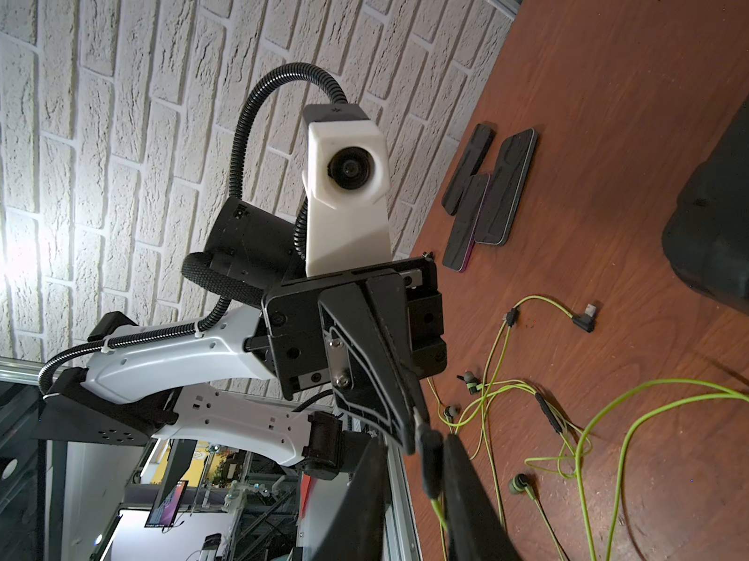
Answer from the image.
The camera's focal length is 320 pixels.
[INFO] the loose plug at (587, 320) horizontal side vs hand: Right
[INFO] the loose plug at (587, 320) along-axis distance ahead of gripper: 16.0 cm
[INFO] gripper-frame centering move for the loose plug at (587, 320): Right by 14.3 cm, then down by 6.3 cm
